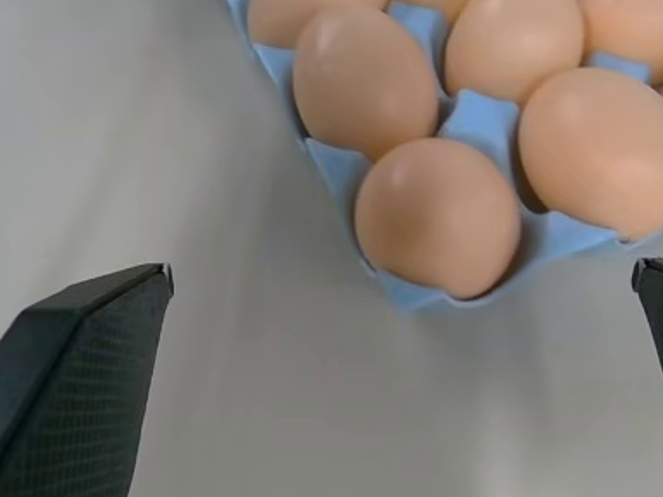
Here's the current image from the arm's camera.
I want to know how far the surface at (272, 202) is from the camera. Measure in meters. About 0.214 metres
What is the depth value of the surface at (288, 196), in meters? About 0.215 metres
What distance is the light blue egg carton at (489, 129) from the camera at, in meters? About 0.180 metres
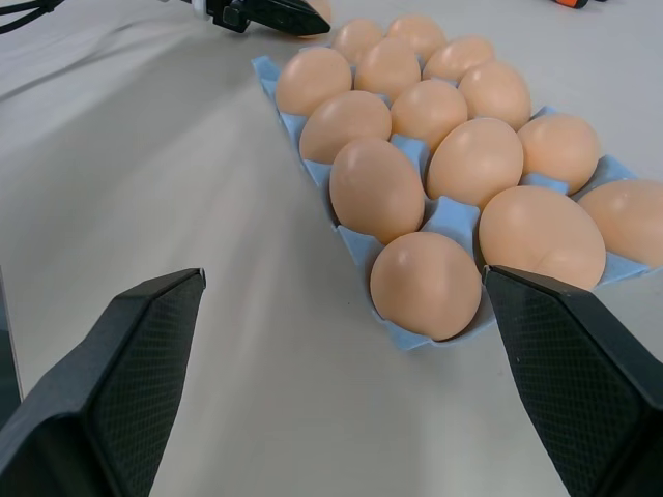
I want to know how far the surface at (460, 183) is from the camera. Measure in meters. About 0.178 metres
What is the depth value of the surface at (284, 367), in meters? About 0.162 metres
What distance is the surface at (605, 173) from the camera at, in meters? About 0.189 metres
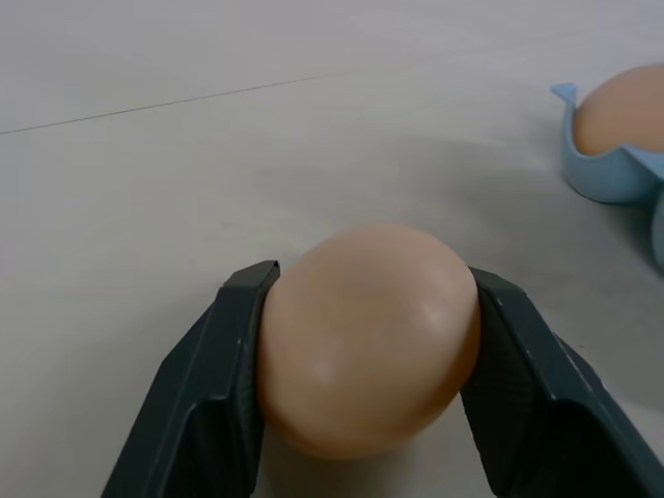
I want to know how far the surface at (365, 424) is from the camera. Measure in meters. About 0.066 metres
What is the depth value of the loose egg at (368, 337), in meters? About 0.066 metres
What distance is the surface at (499, 340) from the camera at, in meters? About 0.070 metres
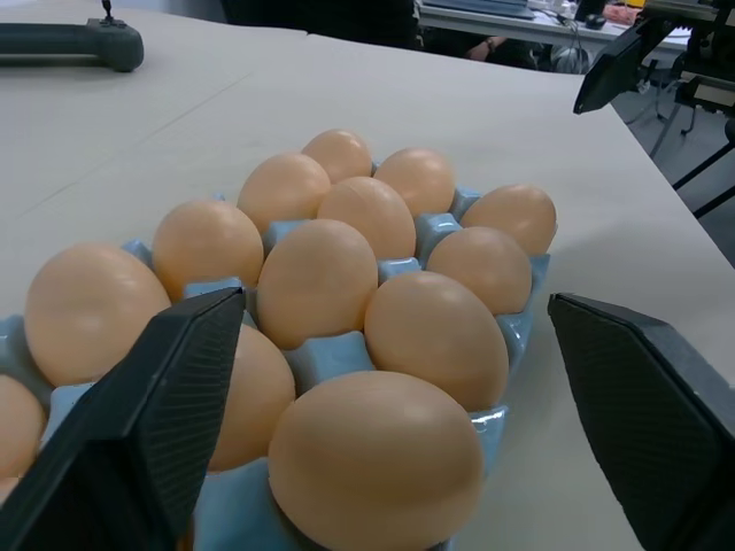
I want to know how far the surface at (453, 255) is from the camera. Measure in meters. About 0.179 metres
What is the depth value of the surface at (267, 178), in meters? About 0.212 metres
What distance is the egg at (377, 463) from the camera at, in meters? About 0.096 metres
